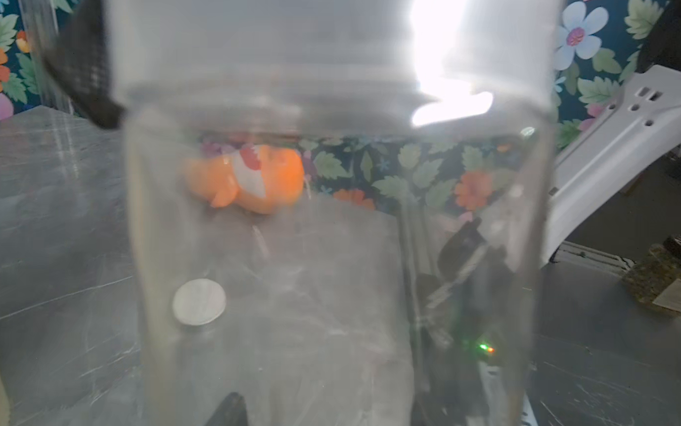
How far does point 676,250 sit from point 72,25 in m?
0.88

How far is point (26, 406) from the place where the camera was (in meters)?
0.26

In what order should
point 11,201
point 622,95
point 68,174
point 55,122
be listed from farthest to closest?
1. point 55,122
2. point 68,174
3. point 11,201
4. point 622,95

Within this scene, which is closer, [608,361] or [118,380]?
[118,380]

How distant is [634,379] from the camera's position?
0.49 meters

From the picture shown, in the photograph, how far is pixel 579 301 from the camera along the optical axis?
0.62 m

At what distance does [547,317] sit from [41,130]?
0.91 m

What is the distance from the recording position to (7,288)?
336 mm

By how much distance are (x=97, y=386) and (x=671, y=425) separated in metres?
0.68

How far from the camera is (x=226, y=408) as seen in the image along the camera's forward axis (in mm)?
299

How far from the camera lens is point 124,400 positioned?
11.31 inches

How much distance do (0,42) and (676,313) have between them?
129.2 centimetres

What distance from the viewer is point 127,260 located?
40.5 centimetres

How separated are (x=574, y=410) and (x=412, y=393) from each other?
0.792 feet

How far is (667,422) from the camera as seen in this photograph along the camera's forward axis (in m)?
0.44

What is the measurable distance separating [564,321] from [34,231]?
0.78 metres

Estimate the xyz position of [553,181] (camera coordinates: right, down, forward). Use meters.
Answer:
(0.216, -0.029, 0.340)

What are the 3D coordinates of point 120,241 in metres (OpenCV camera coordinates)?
(-0.287, 0.036, 0.426)

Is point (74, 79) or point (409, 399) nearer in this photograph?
point (74, 79)

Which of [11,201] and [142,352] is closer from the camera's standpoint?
[142,352]

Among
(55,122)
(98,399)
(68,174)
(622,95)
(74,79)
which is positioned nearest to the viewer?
(74,79)

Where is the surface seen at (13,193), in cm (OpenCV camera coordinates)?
(-44.3, -2.4, 43.9)

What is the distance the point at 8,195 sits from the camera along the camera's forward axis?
0.43 m
